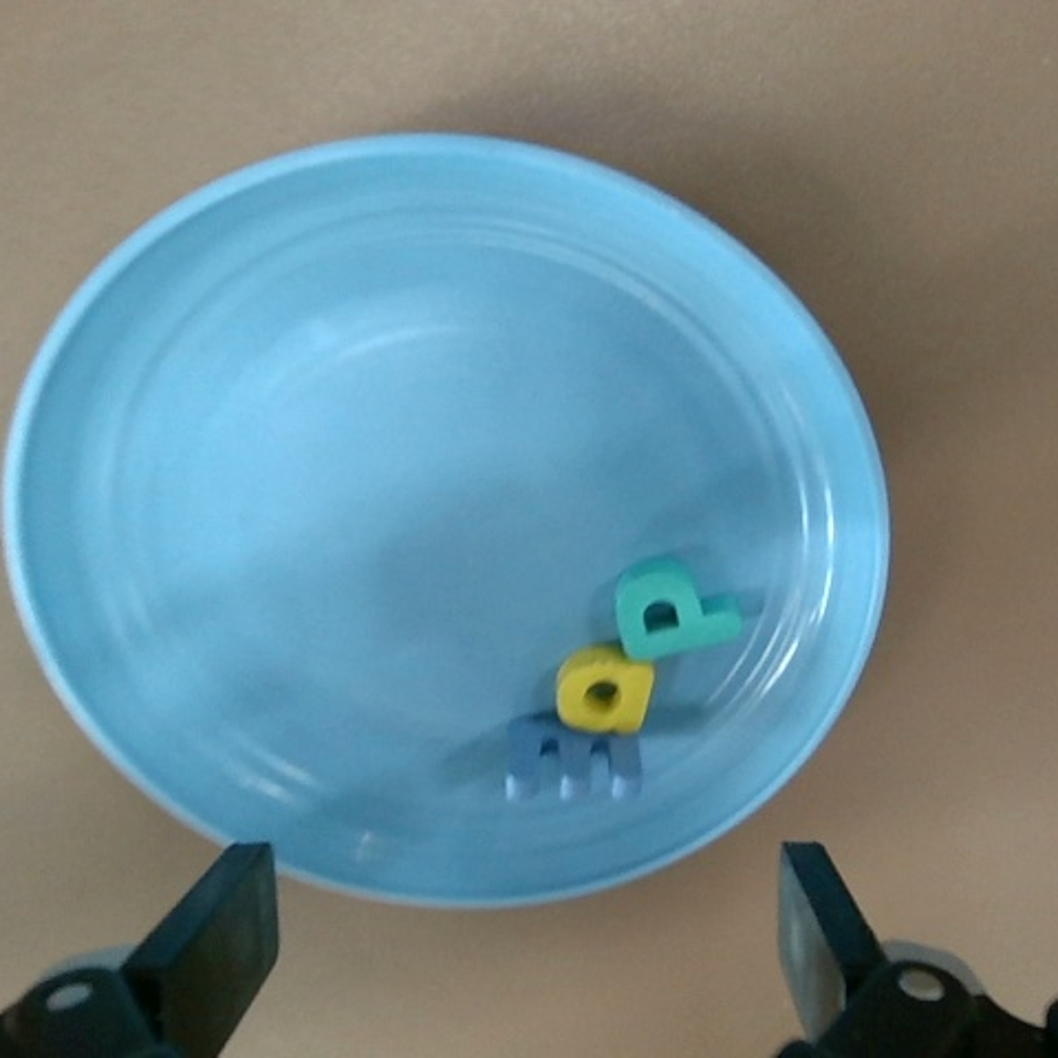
> How wide must the gripper open to fit around the blue plate at pixel (316,441)? Answer in metres.
Roughly 0.192 meters.
> What's the camera's distance to the blue plate at pixel (316,441)? Answer in metres.
Roughly 0.197 meters.
